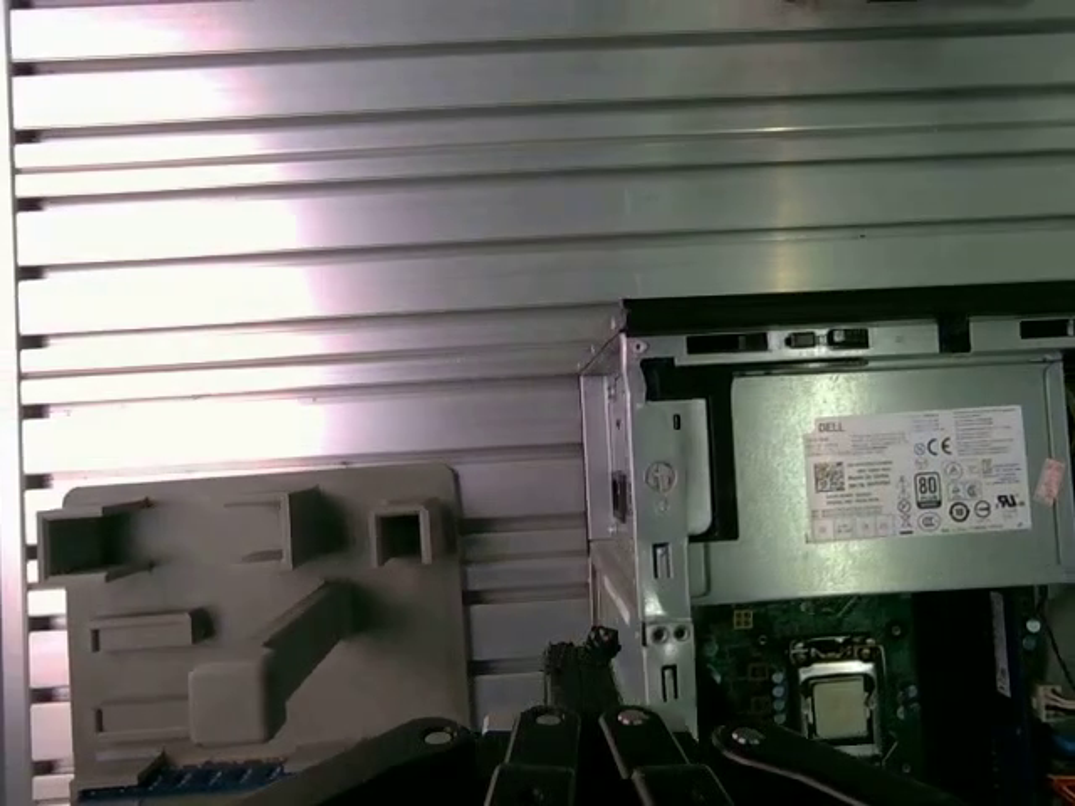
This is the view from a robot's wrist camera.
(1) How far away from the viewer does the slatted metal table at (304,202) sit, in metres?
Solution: 0.381m
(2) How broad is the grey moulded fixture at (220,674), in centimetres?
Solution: 21.8cm
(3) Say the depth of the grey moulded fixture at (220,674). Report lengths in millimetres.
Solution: 229mm
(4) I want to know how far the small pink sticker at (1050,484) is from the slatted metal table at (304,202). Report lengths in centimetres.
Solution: 37.5cm
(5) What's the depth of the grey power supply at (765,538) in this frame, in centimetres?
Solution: 22.3cm
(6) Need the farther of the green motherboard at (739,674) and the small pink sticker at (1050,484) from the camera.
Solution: the green motherboard
